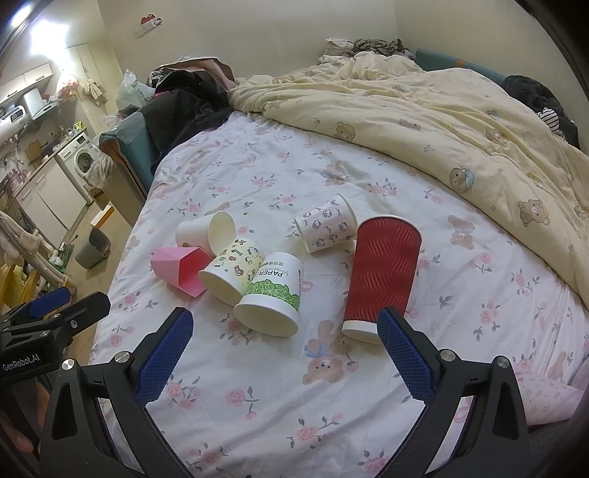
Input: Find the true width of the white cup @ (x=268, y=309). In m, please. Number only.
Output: 0.056
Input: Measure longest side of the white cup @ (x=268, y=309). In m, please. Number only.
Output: 0.095
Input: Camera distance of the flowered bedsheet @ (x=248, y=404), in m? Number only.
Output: 0.199
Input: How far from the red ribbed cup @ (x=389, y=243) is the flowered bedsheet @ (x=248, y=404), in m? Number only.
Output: 0.235
